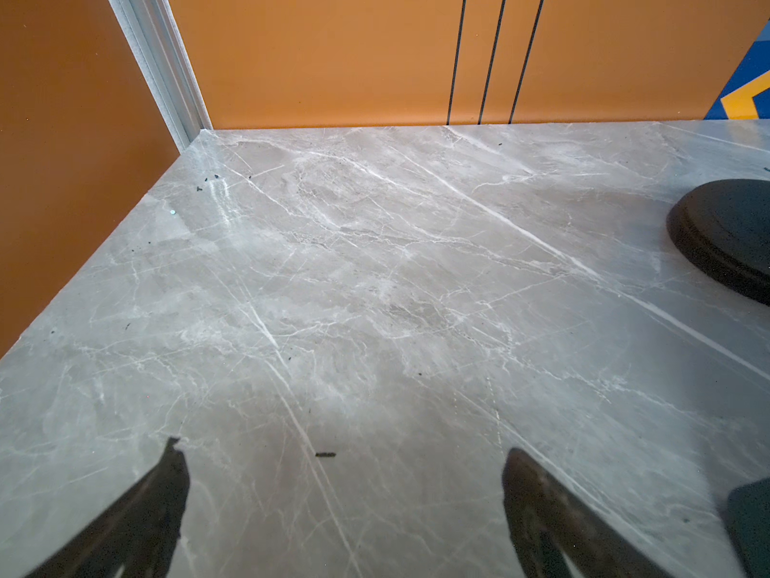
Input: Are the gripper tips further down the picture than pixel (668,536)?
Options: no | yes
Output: no
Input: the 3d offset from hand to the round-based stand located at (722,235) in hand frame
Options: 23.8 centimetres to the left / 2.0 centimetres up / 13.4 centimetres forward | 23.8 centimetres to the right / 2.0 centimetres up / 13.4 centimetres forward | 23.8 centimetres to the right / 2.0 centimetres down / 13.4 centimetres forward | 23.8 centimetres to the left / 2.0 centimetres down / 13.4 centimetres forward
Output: 23.8 centimetres to the right / 2.0 centimetres up / 13.4 centimetres forward
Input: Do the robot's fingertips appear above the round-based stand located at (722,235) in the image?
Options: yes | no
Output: no
